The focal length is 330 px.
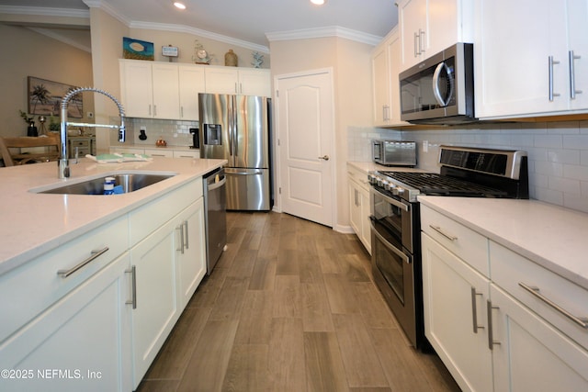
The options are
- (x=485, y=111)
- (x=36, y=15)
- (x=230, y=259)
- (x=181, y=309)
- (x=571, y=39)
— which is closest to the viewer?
(x=571, y=39)

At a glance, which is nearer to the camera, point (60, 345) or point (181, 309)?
point (60, 345)

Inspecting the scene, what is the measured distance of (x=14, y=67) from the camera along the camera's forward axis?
5.39 metres

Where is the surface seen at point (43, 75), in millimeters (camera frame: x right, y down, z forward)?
(-4491, -2159, 5930)

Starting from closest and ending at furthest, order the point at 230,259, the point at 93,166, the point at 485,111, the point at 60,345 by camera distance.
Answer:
the point at 60,345 < the point at 485,111 < the point at 93,166 < the point at 230,259

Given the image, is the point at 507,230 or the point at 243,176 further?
the point at 243,176

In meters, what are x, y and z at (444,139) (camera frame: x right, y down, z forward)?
(1.21, -0.46, 2.66)

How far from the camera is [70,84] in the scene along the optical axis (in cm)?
663

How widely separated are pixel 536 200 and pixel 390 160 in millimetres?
1661

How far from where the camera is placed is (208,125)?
16.4 feet

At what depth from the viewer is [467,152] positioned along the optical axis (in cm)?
209

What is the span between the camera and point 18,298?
723 mm

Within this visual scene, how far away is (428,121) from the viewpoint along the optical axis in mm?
2248

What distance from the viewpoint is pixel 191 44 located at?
547 centimetres

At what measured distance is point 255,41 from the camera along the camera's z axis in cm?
545

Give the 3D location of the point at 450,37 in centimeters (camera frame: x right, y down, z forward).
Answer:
(83, -84, 174)

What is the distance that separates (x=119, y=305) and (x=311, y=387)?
894 mm

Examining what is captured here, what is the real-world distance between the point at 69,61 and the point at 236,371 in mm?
7342

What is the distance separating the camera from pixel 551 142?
1523 mm

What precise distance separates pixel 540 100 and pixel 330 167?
299 centimetres

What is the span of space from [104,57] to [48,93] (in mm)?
2323

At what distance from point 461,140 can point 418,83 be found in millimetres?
534

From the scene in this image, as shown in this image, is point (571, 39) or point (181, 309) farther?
point (181, 309)
